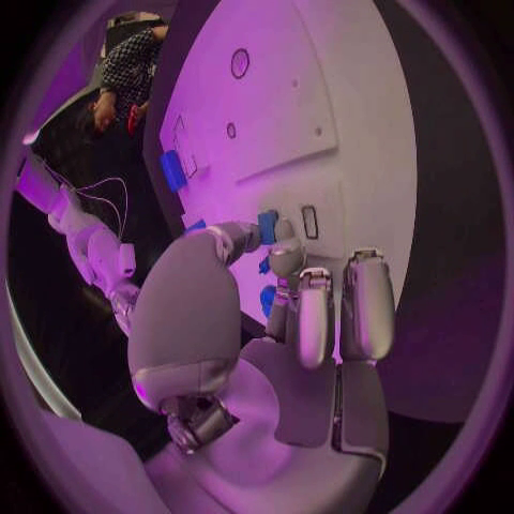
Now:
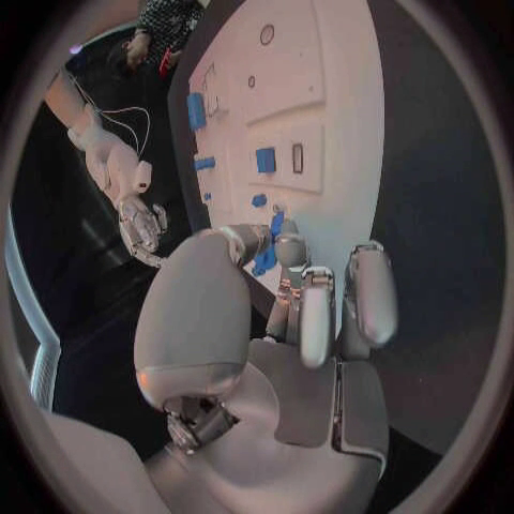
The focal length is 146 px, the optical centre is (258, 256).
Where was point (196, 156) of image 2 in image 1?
[185, 219]
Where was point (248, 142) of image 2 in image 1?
[243, 204]
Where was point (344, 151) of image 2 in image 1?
[368, 207]
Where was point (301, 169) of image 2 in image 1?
[316, 234]
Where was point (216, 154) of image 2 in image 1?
[206, 216]
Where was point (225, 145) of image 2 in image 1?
[214, 206]
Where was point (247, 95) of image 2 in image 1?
[230, 148]
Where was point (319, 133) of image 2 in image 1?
[335, 189]
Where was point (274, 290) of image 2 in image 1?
hidden
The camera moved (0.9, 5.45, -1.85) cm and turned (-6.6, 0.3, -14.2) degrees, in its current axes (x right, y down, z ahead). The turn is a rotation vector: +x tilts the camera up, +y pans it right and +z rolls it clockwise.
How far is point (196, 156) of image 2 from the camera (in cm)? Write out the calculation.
Match in image 1: (185, 219)
Lens distortion: too large to triangulate
Depth by eye ≈ 31.7 cm
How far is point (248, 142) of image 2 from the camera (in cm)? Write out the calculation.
Match in image 1: (243, 204)
Lens distortion: too large to triangulate
Depth by eye ≈ 17.6 cm
